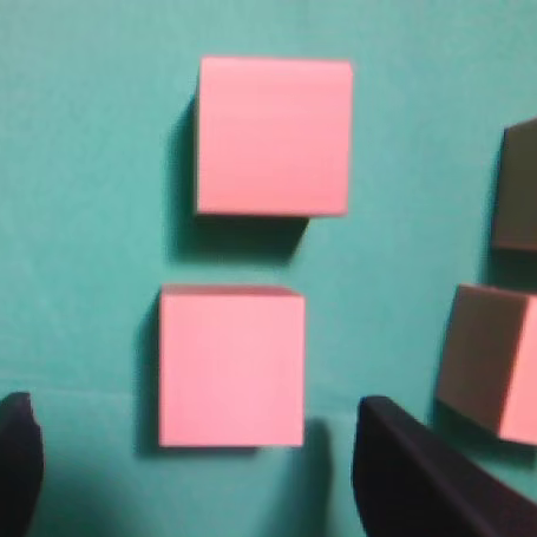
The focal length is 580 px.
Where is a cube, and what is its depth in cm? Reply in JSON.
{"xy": [233, 366], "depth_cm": 11.8}
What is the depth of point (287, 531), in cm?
15.2
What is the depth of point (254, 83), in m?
0.11
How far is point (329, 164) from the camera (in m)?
0.12
